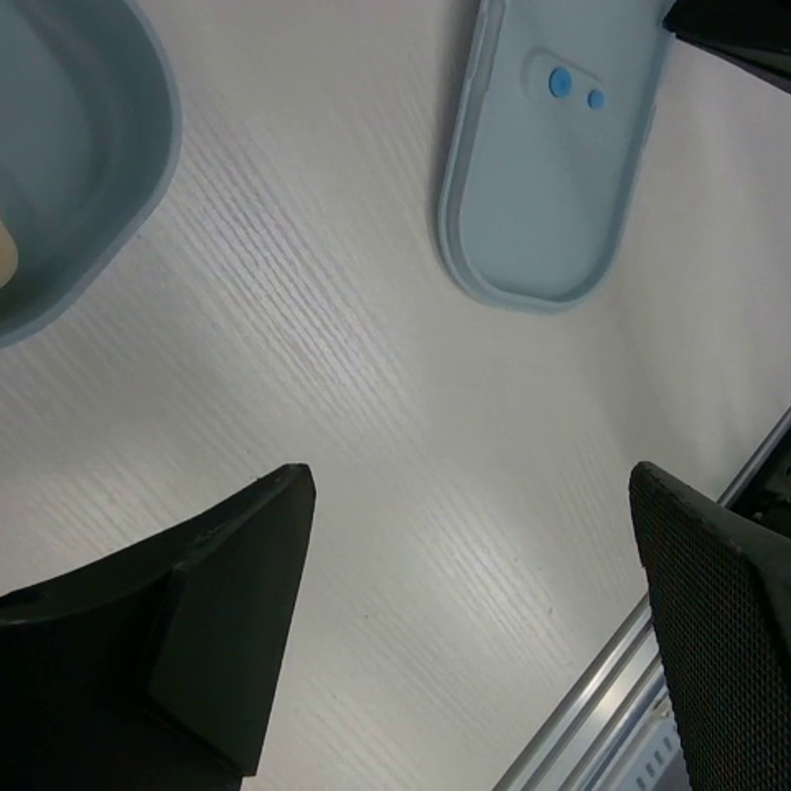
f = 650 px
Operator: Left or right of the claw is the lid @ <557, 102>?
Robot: right
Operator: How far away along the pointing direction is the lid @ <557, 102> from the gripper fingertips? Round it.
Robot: 20 cm
